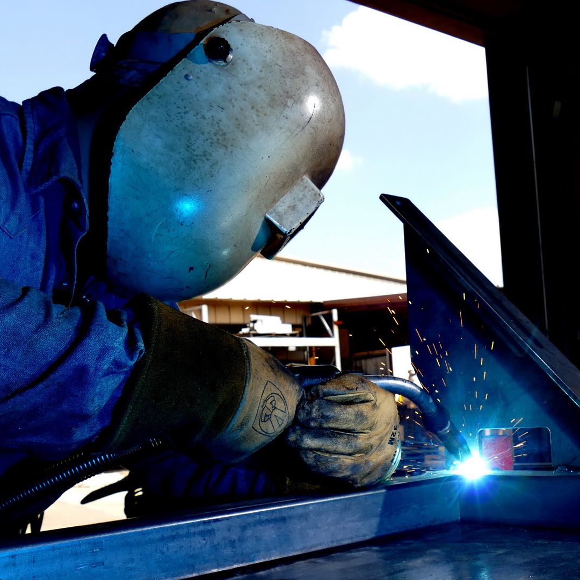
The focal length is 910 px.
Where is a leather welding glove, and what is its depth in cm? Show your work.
Pixel: (202, 389)
Opposite edges: (136, 367), (392, 401)
Apparent span = √((392 - 136)² + (401 - 367)²) = 258 px
Physical span ≈ 25.4 cm
Depth = focal length × physical span / apparent span = 910 × 25.4 / 258 = 89.6 cm
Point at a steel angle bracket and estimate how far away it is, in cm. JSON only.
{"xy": [524, 336], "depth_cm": 112.3}
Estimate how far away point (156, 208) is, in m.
1.059
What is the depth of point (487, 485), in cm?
105.6
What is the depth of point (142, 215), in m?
1.063
